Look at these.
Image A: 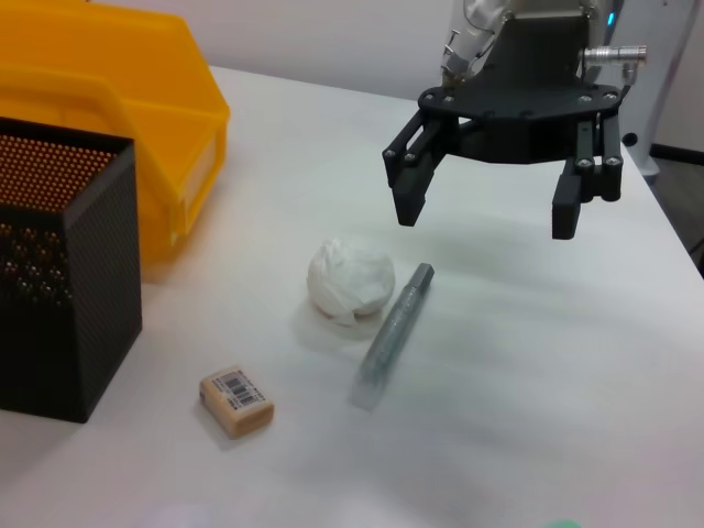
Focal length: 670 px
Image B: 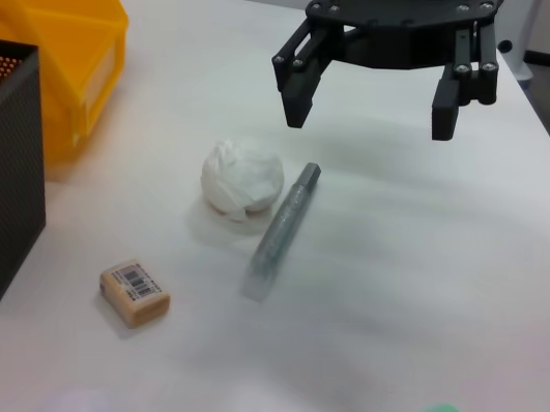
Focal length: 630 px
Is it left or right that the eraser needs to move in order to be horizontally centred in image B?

right

